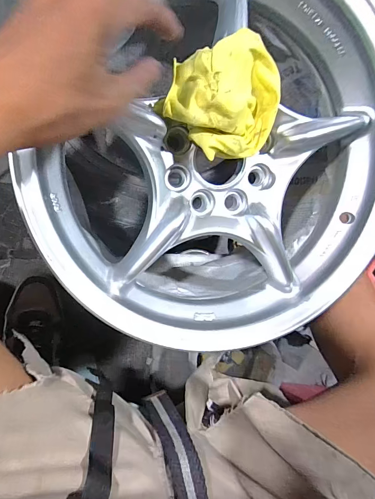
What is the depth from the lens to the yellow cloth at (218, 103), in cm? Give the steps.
Edge pixels: (242, 28), (242, 158)
Actual size parallel to the image plane ~ 12.3 cm
Size in pixels = 158 - 28 = 130 px
Focal length ~ 310 px
Distance from the camera = focal length * actual size / size in pixels = 310 * 12.3 / 130 = 29.3 cm
